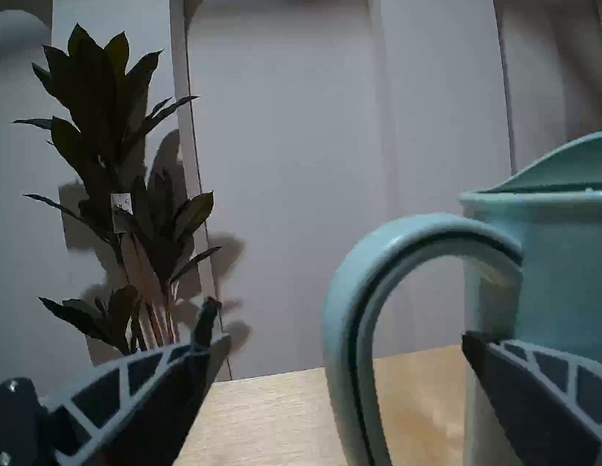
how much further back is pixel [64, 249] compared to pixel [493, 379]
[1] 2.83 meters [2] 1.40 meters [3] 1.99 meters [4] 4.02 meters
[2] 1.40 meters
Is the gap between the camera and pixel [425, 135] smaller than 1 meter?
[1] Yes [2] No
[2] No
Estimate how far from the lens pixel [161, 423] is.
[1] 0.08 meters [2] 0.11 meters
[1] 0.08 meters
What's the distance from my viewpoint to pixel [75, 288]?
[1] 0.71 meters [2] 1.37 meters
[2] 1.37 meters
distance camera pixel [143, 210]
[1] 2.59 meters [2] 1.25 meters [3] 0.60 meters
[2] 1.25 meters
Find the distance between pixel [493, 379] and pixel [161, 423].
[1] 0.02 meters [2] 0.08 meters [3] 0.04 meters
[2] 0.08 meters
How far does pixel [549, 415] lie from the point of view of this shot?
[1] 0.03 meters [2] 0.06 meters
[2] 0.06 meters
